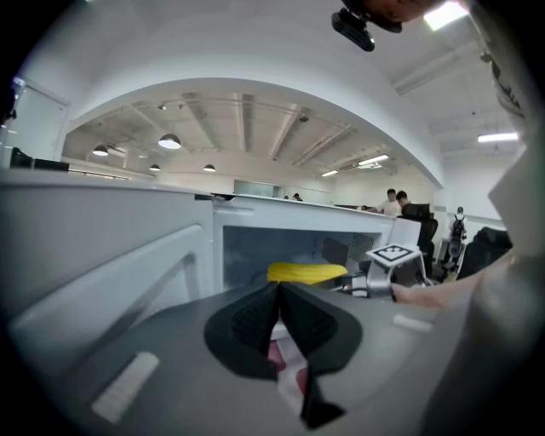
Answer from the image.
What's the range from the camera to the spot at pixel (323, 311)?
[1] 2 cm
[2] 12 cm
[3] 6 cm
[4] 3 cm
3

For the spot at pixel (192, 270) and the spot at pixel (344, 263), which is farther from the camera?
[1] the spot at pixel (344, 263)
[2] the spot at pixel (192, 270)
1

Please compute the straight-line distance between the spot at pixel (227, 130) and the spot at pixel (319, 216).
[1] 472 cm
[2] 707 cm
1

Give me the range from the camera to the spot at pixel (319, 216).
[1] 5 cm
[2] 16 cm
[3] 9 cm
2

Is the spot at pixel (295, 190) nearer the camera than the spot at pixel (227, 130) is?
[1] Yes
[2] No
2

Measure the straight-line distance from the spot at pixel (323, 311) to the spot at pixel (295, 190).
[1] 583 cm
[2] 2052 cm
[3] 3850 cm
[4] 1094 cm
1

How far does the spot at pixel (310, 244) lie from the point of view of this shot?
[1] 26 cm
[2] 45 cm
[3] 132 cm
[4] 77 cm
2

